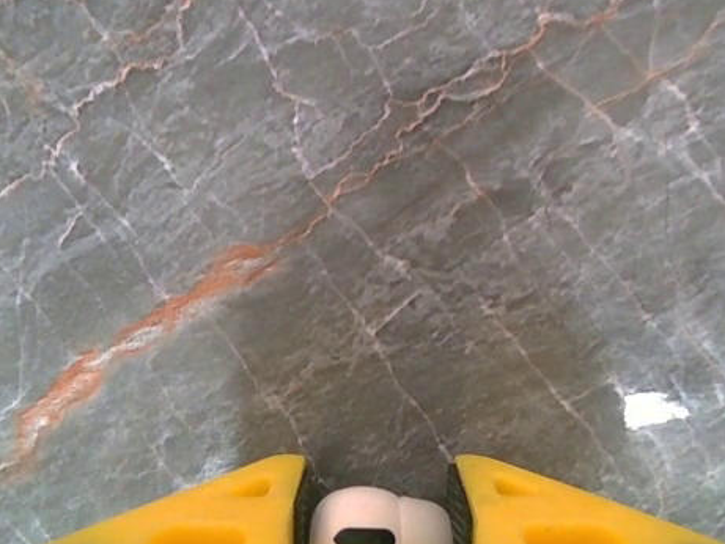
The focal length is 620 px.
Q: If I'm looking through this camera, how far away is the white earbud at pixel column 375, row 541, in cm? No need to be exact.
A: 9 cm
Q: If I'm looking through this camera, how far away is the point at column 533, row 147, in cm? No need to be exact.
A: 8 cm
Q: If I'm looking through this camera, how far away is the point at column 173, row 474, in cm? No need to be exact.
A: 10 cm
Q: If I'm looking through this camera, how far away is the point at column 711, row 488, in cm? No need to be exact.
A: 9 cm
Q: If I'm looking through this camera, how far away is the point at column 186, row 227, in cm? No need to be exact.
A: 9 cm
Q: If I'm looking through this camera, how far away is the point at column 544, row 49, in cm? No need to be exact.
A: 8 cm
